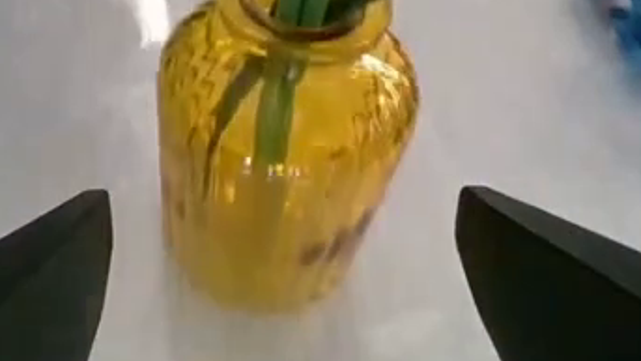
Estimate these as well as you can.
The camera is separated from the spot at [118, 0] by 9.7 inches.
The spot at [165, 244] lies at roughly 7.6 inches from the camera.
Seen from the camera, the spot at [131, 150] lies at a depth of 8.2 inches.
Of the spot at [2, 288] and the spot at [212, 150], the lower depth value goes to the spot at [2, 288].
